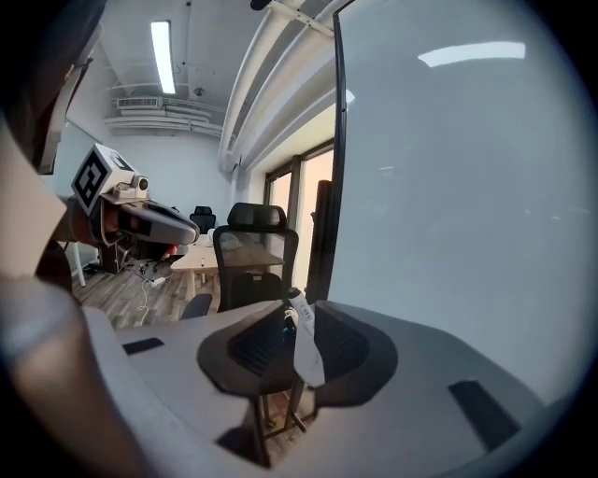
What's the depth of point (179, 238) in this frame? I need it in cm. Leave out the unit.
14.6
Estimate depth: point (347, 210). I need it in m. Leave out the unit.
0.177
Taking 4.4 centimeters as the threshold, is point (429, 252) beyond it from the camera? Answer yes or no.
yes
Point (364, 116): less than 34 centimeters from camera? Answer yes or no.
yes
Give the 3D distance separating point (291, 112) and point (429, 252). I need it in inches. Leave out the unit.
57.8
